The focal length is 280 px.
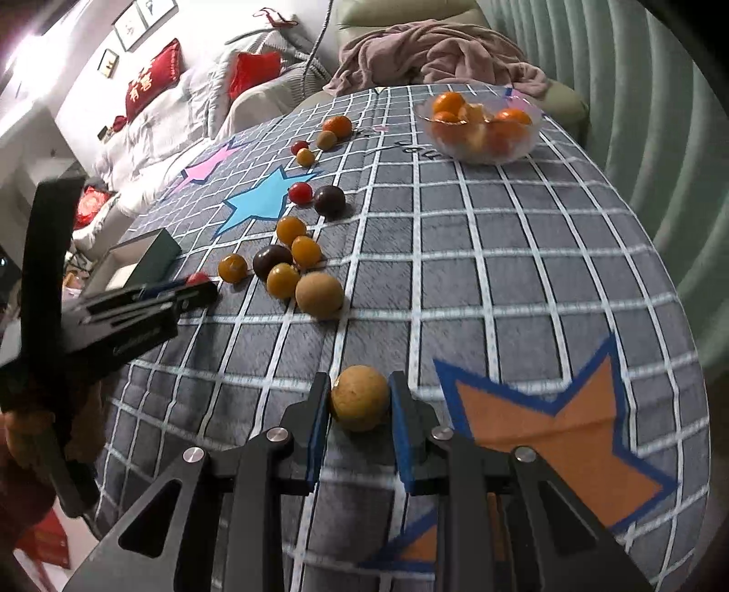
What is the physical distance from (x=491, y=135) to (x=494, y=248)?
0.109 m

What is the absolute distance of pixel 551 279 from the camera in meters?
0.135

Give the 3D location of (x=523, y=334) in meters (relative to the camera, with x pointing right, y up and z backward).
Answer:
(0.084, -0.012, -0.123)

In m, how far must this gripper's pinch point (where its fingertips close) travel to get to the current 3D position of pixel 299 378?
0.034

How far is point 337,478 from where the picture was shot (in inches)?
4.31

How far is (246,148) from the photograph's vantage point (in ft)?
1.426

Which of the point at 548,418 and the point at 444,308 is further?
the point at 444,308

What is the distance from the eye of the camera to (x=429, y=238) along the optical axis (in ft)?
0.575

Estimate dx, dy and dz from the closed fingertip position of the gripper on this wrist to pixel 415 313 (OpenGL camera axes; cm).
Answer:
(3.0, 3.6, -1.9)

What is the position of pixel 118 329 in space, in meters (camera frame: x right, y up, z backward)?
(-0.114, -0.009, -0.097)

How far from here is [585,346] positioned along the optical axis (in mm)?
108

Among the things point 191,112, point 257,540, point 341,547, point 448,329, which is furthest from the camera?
point 191,112

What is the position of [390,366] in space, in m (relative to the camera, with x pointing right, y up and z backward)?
(0.016, -0.027, -0.135)

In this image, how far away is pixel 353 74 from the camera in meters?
0.644

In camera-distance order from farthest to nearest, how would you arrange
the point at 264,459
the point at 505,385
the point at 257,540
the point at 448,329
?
the point at 448,329, the point at 505,385, the point at 264,459, the point at 257,540

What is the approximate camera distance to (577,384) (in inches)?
3.95

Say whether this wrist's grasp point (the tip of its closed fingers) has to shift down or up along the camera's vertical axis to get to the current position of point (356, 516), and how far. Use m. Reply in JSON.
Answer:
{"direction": "down", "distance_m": 0.052}

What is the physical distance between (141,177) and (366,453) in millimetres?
2043

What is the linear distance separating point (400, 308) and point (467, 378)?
53 millimetres

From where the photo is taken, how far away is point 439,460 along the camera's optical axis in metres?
0.068

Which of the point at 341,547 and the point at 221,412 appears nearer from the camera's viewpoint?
the point at 341,547

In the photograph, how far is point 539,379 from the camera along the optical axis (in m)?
0.109

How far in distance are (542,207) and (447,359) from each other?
5.67 inches

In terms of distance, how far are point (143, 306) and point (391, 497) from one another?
0.542 feet

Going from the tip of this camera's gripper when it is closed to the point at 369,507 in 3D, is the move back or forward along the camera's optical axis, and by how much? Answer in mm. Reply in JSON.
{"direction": "back", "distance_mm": 31}

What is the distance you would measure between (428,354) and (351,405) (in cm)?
5.2

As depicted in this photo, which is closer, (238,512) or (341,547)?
(238,512)
